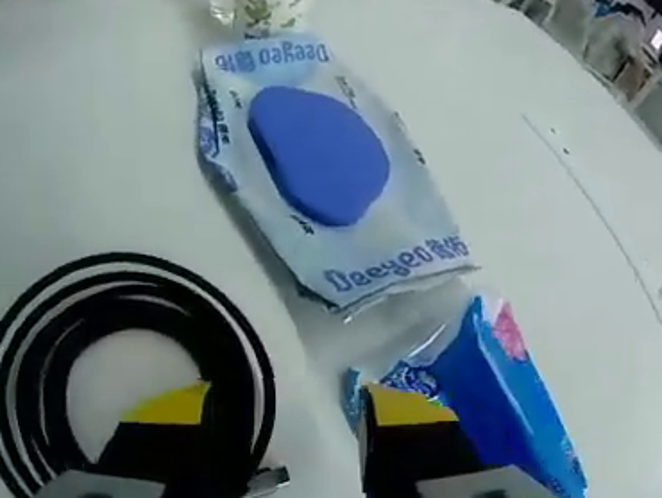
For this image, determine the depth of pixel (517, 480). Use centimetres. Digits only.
6.0
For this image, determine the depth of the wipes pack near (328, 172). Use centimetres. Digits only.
20.8
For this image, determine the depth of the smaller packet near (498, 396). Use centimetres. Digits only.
14.1
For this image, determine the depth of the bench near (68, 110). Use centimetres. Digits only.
19.2
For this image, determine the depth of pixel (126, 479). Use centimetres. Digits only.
6.1
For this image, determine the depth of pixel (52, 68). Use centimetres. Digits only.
20.9
